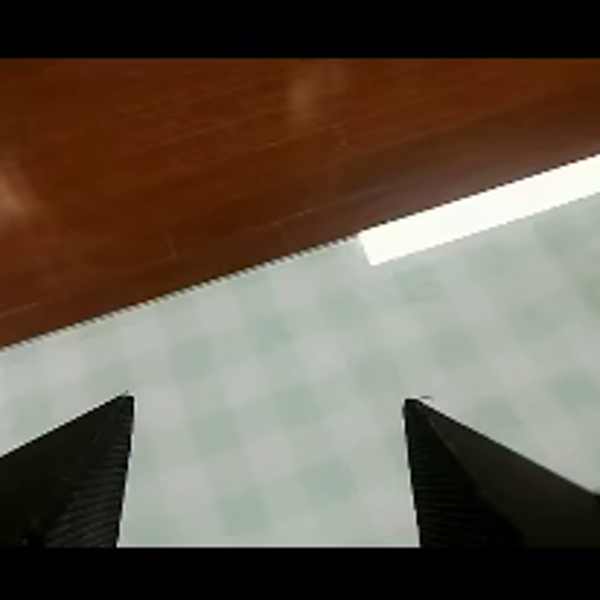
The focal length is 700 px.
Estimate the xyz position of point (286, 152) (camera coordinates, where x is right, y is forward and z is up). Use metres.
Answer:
(-0.012, 0.648, 0.136)

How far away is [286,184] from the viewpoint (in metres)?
0.669

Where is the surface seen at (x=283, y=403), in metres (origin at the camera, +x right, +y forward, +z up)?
(-0.014, 0.620, -0.092)

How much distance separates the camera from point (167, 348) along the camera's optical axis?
0.655 metres

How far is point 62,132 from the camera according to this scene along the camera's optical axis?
57.5 centimetres

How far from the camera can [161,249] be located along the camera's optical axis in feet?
2.207

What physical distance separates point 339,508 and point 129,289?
29.1 cm

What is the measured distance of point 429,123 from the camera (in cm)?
67.5

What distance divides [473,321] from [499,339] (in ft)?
0.093

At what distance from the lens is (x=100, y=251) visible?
65.7 cm

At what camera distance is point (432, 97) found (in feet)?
2.158

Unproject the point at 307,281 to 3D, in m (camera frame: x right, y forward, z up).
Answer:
(0.007, 0.685, 0.018)

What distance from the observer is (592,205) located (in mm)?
714

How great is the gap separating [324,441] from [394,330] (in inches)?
4.93

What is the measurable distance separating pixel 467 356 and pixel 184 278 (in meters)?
0.280

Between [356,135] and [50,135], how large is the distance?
0.272 m

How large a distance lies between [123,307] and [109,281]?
0.096 ft

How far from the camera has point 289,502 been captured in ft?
1.883
